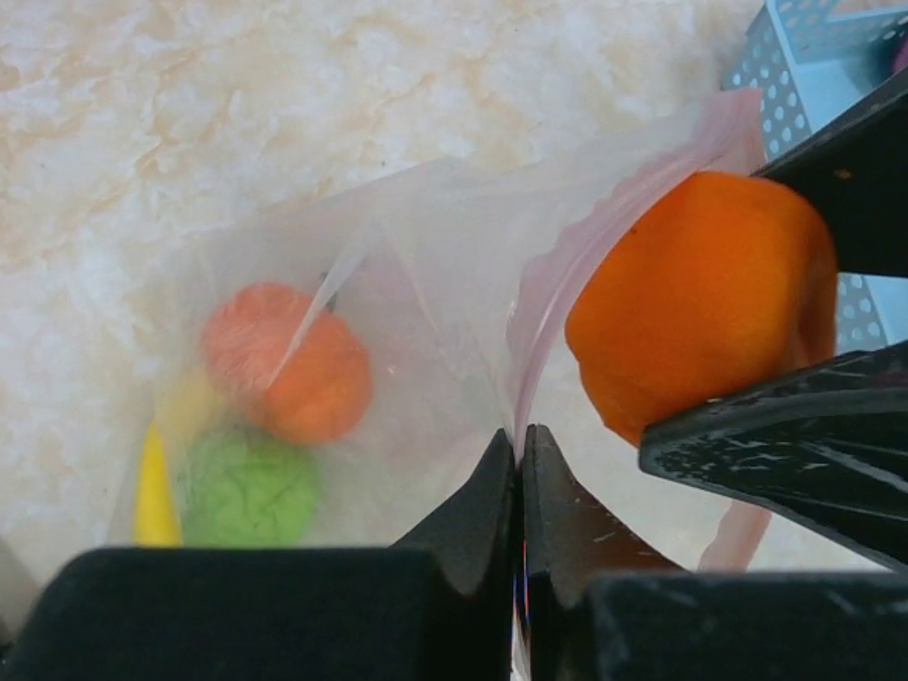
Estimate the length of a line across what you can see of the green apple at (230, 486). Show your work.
Physical size ≈ 7.7 cm
Edge pixels: (176, 486), (321, 486)
Size in pixels = 321 - 176 = 145 px
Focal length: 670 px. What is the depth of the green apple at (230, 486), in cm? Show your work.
Distance from the camera = focal length · physical size / size in pixels = 670 · 7.7 / 145 = 35.6 cm
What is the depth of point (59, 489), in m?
0.361
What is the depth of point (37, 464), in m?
0.362
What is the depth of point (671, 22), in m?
0.485
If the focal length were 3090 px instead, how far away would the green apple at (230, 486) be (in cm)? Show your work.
Distance from the camera = focal length · physical size / size in pixels = 3090 · 7.7 / 145 = 164.1 cm
